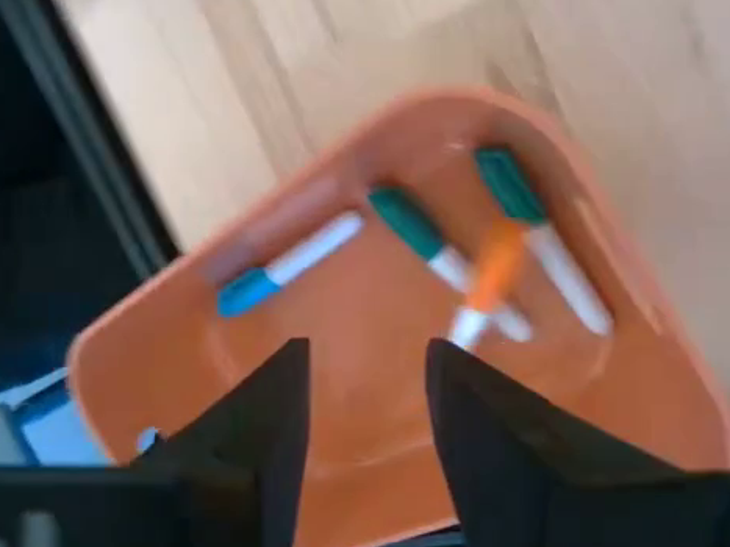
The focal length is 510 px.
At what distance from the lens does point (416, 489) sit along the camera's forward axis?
0.223 m

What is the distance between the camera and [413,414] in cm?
24.6

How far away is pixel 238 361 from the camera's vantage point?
10.29 inches

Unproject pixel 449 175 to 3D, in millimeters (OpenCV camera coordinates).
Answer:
(34, -40, 212)

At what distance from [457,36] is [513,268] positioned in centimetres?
9.2

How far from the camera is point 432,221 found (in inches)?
8.58

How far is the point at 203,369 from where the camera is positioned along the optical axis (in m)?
0.250

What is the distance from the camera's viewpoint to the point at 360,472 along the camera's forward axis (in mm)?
253

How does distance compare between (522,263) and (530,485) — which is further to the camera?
(522,263)

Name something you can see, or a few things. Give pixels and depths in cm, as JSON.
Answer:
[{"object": "tray", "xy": [346, 330], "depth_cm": 24.5}]

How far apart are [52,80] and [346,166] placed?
18.0 cm

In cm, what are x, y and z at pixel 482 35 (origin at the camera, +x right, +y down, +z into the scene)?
(4.4, -8.9, 19.4)

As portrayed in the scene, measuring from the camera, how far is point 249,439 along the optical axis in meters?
0.062

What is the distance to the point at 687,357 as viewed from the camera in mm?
136

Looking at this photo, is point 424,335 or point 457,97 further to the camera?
point 424,335

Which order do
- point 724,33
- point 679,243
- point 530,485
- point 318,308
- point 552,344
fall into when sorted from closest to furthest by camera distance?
1. point 530,485
2. point 724,33
3. point 679,243
4. point 552,344
5. point 318,308

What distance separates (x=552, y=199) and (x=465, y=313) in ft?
0.186
